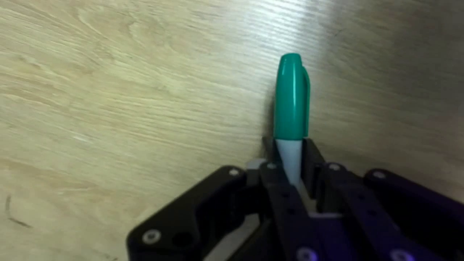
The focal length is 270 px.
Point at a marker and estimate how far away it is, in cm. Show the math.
Location: (292, 85)
Opposite edges: (274, 118), (308, 119)
Span in pixels = √((308 - 274)² + (119 - 118)²) = 34 px
True span ≈ 2.1 cm
Depth = focal length × true span / span in pixels = 270 × 2.1 / 34 = 16.7 cm
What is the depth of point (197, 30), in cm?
21.7
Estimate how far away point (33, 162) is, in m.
0.252
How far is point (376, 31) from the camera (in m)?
0.203
